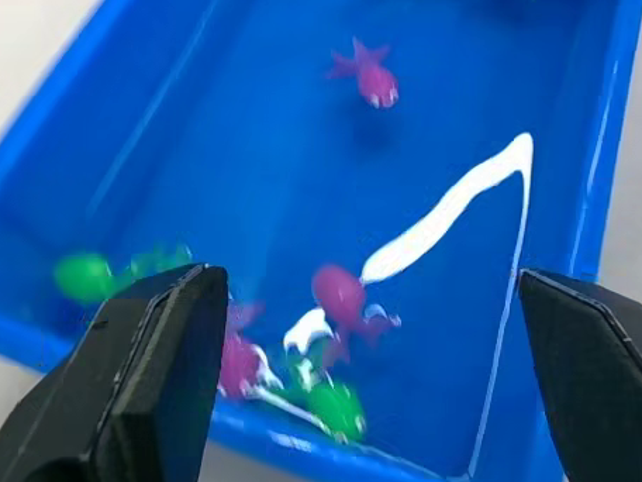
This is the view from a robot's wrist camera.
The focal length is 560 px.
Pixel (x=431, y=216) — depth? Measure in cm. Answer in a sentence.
From where the picture was taken, pixel (x=431, y=216) is about 22.4 cm away.
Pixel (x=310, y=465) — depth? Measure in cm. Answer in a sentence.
From where the picture was taken, pixel (x=310, y=465) is about 13.6 cm away.
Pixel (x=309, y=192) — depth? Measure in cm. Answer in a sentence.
From where the picture was taken, pixel (x=309, y=192) is about 23.4 cm away.
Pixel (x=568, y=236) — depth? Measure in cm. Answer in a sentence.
From where the picture was taken, pixel (x=568, y=236) is about 16.8 cm away.
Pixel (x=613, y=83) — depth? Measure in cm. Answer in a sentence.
From where the picture was taken, pixel (x=613, y=83) is about 18.7 cm away.
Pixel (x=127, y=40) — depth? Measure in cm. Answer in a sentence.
From where the picture was taken, pixel (x=127, y=40) is about 21.9 cm away.
